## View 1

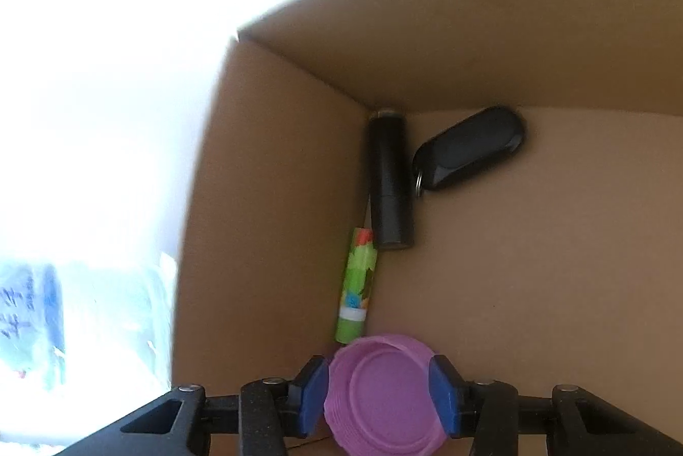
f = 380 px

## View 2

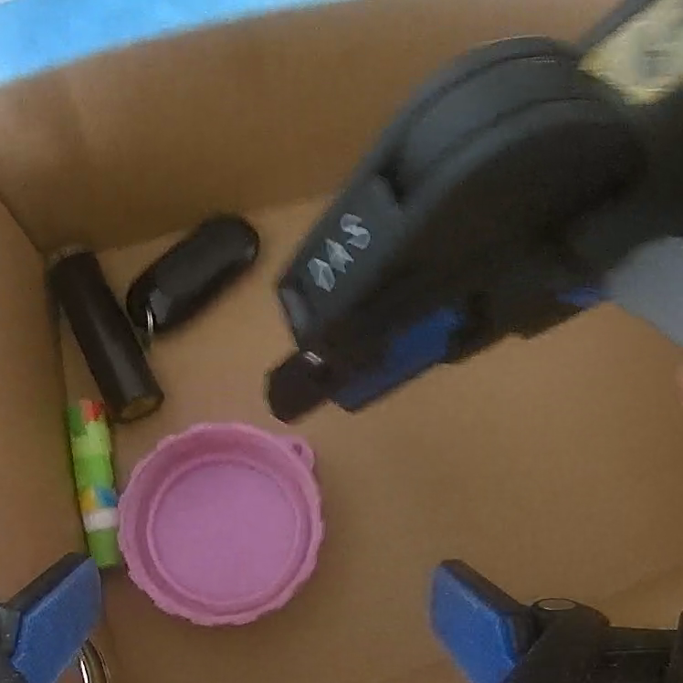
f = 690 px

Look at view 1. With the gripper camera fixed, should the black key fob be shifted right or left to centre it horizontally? Left
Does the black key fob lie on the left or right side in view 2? Left
